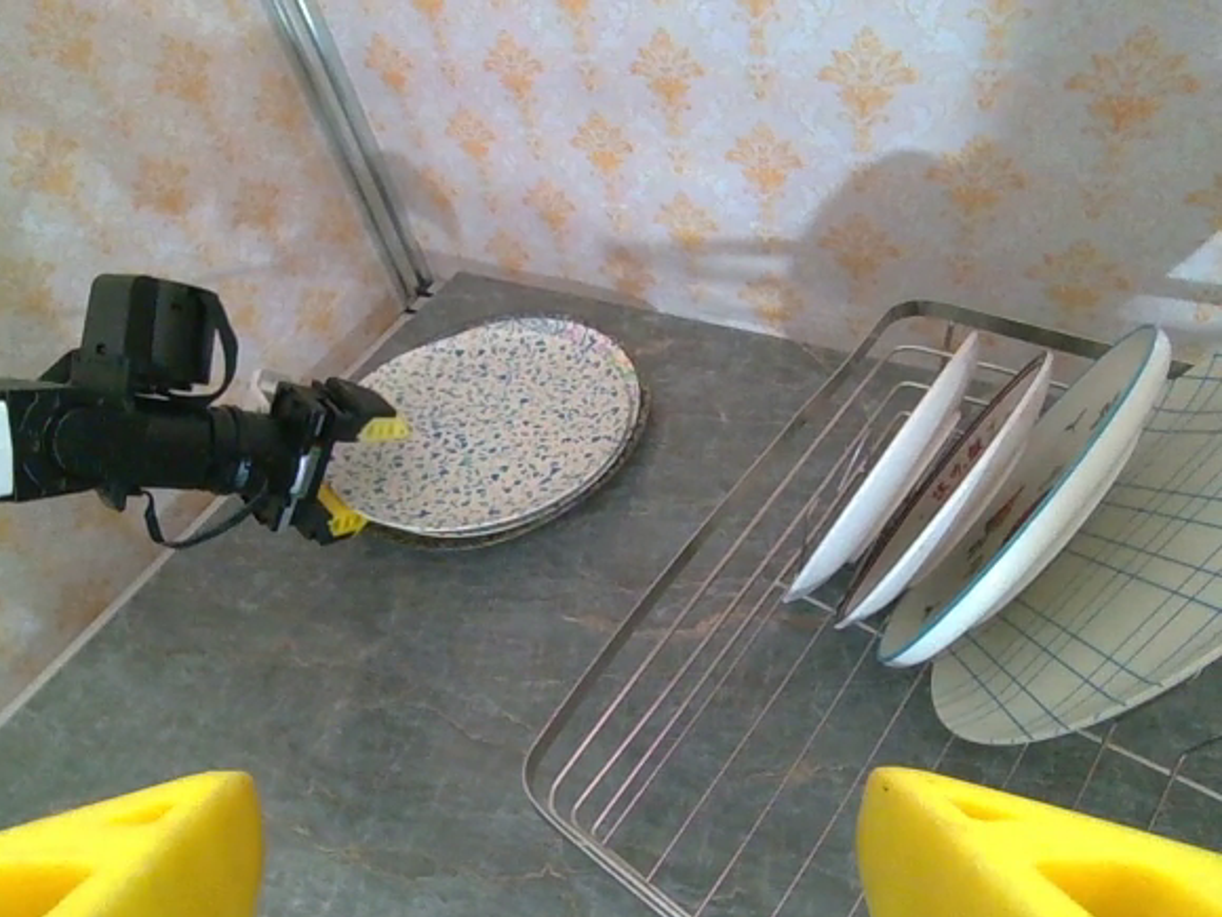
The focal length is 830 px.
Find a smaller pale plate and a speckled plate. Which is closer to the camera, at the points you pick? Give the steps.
Smaller pale plate: at (976, 462), depth: about 38.7 cm
Speckled plate: at (521, 405), depth: about 68.7 cm
Compare the depths: 38.7 < 68.7
Answer: smaller pale plate
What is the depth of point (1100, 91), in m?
0.446
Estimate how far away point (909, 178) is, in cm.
54.1
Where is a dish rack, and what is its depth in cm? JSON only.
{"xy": [704, 759], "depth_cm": 48.4}
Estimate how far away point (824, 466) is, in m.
0.602
